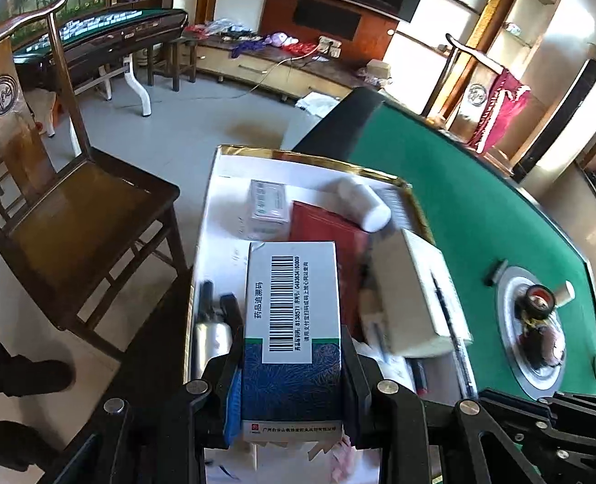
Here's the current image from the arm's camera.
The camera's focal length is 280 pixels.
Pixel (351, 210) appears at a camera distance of 0.280 m.
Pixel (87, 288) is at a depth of 0.440 m.
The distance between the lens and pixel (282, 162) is 0.275 m.
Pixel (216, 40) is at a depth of 1.728 m.
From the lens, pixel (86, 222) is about 0.511 m away.
